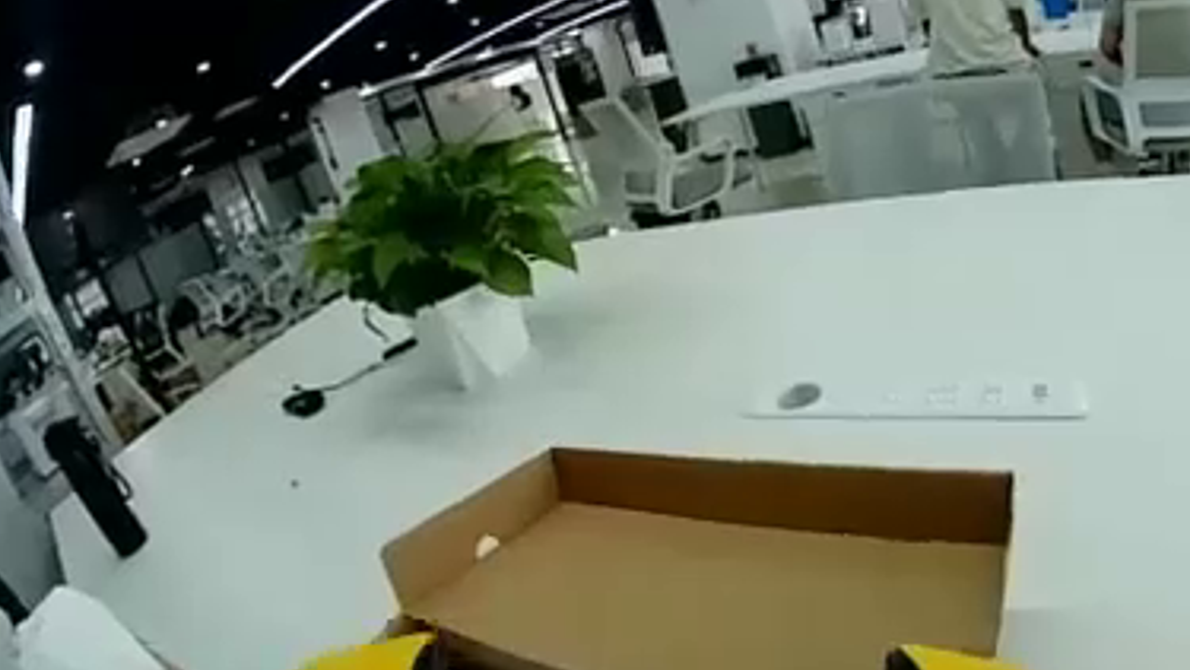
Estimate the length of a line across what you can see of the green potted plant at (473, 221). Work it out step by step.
True size ≈ 27.8 cm
Opposite edges: (401, 314), (538, 139)
Apparent size = √((538 - 401)² + (314 - 139)²) = 222 px
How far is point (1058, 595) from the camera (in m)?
0.301
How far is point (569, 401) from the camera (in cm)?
73.5
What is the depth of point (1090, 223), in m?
0.689
